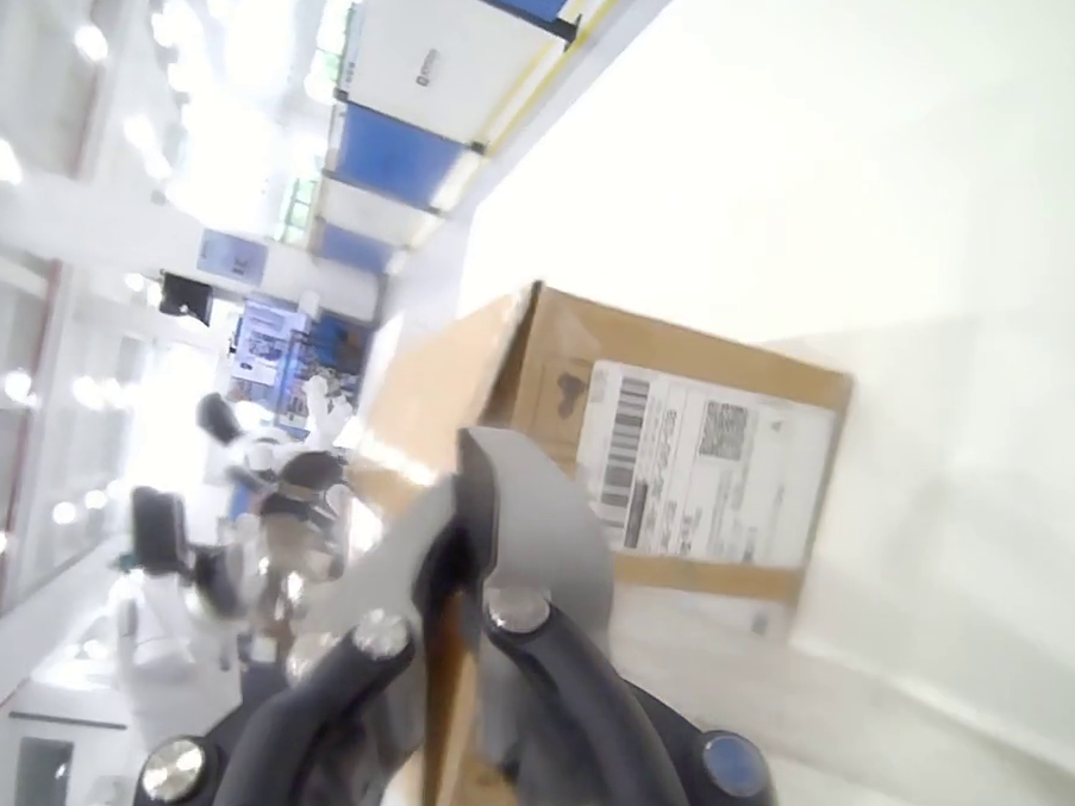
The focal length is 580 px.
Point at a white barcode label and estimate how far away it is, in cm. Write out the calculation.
Position in the image: (685, 466)
Endpoints: (679, 556), (717, 384)
Apparent size = √((717 - 679)² + (556 - 384)²) = 176 px
Actual size ≈ 7.5 cm
Depth = focal length × actual size / apparent size = 580 × 7.5 / 176 = 24.7 cm
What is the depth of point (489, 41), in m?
3.099
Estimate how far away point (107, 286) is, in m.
5.877
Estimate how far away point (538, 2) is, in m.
2.775
